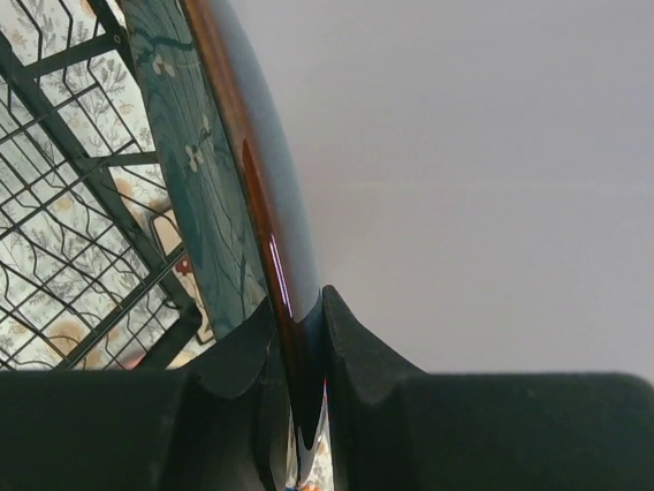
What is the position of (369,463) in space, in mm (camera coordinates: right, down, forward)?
(5, 27, 55)

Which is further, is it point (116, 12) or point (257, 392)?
point (116, 12)

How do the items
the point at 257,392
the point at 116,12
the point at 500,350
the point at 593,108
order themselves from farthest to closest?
the point at 500,350
the point at 593,108
the point at 116,12
the point at 257,392

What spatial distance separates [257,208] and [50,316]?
1.642ft

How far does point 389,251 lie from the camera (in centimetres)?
71.0

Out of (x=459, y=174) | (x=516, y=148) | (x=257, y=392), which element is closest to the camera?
(x=257, y=392)

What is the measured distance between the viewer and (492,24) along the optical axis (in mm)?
499

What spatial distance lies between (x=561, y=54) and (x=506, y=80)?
0.059 metres

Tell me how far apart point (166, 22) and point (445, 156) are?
1.662ft

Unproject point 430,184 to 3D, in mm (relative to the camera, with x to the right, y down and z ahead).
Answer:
(141, -83, 624)

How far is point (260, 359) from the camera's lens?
0.278ft

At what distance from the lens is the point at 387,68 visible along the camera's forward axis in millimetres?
585

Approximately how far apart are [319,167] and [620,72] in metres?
0.403

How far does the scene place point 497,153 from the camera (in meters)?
0.557

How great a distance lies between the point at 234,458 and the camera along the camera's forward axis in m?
0.056

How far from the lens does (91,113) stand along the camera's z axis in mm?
519

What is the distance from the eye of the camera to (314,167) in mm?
720

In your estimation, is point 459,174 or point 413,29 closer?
point 413,29

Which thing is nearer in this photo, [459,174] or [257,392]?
[257,392]

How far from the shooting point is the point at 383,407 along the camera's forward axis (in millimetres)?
43

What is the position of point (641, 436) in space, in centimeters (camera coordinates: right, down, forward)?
(2.1, 1.3, 3.1)

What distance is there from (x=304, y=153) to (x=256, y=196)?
62.9 centimetres

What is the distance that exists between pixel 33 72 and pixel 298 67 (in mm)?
365
